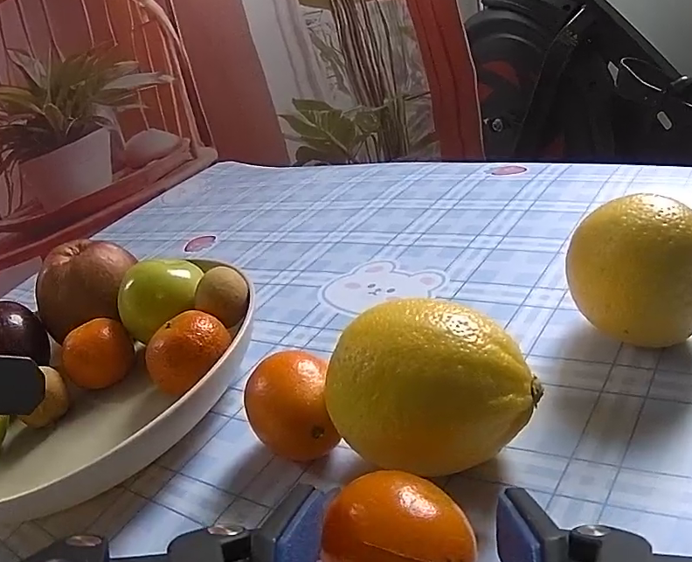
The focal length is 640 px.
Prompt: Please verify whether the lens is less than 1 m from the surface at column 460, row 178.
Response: Yes

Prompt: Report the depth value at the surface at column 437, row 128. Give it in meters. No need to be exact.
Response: 1.17

